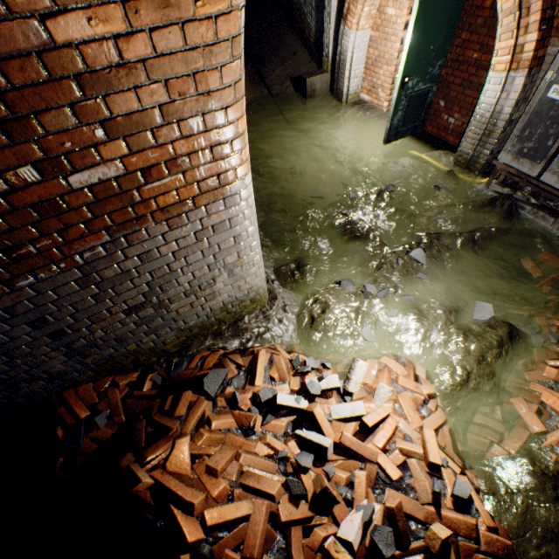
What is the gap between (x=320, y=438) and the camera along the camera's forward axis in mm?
2318

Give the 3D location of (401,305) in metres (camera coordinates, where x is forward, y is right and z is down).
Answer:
(3.47, 1.51, 0.32)

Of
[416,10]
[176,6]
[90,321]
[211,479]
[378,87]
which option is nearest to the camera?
[176,6]

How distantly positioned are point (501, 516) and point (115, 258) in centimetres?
339

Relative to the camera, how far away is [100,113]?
125 cm

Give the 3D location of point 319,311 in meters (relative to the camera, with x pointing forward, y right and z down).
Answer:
(3.27, 0.47, 0.37)

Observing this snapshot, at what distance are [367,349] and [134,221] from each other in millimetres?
2685

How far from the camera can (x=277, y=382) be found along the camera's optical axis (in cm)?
268

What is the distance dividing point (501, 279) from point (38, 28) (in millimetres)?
4995

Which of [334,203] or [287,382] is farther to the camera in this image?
[334,203]

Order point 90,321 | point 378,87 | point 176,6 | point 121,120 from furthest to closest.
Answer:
point 378,87 → point 90,321 → point 121,120 → point 176,6

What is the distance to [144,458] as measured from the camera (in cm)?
201

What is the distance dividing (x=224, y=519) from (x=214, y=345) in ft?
5.08

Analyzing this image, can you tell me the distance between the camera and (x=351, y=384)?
271cm

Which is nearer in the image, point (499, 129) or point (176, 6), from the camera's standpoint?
point (176, 6)

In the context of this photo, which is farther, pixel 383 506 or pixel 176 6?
pixel 383 506

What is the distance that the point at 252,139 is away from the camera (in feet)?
23.2

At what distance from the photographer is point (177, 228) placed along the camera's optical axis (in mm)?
1911

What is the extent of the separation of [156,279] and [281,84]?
7.66 meters

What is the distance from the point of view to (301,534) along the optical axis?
197cm

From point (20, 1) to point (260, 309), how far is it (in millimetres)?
2677

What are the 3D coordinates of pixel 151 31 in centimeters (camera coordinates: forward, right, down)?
(111, -51, -99)

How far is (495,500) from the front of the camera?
217 centimetres
